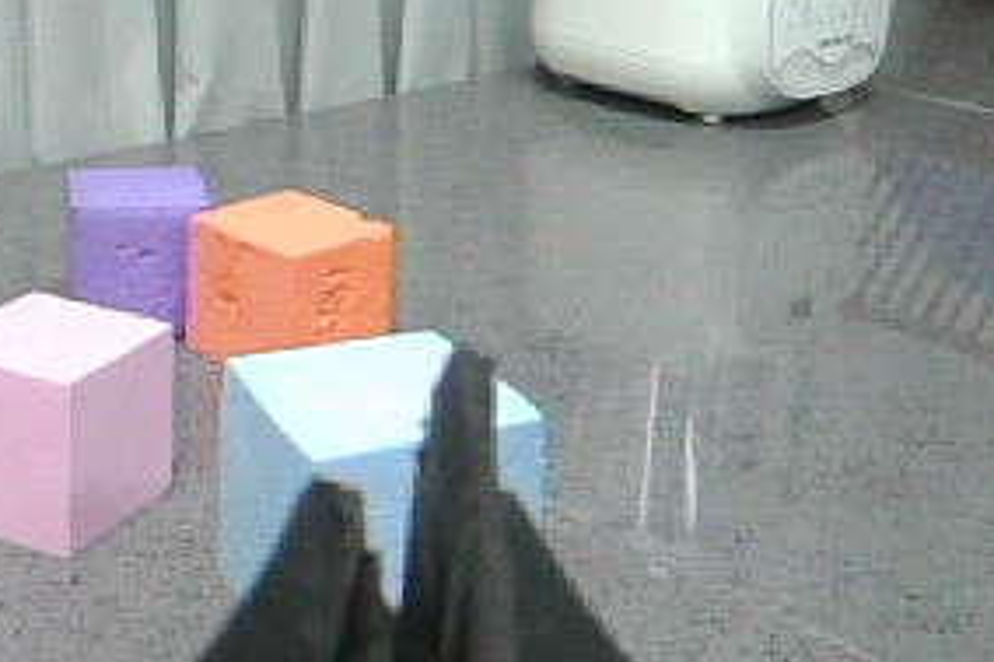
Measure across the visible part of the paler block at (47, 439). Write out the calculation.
Actual size ≈ 9.0 cm
Endpoints: (47, 295), (47, 551)
Apparent size = 551 - 295 = 256 px
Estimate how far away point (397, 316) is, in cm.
77.3
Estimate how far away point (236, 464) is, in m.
0.42
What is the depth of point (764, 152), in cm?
106.9
